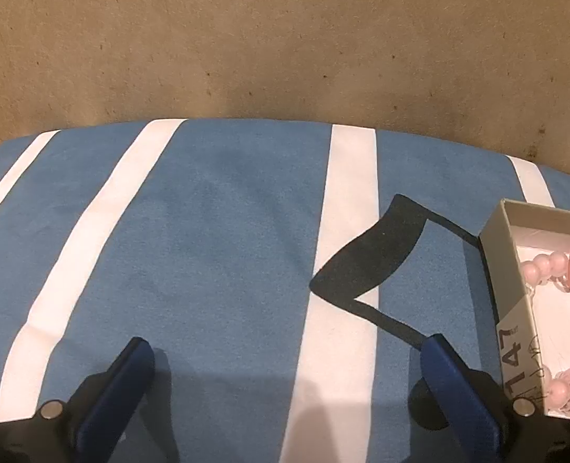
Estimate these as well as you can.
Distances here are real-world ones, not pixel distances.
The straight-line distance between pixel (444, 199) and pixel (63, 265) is 20.6 cm.
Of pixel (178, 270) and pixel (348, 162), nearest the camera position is pixel (178, 270).
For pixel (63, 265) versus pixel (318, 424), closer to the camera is pixel (318, 424).
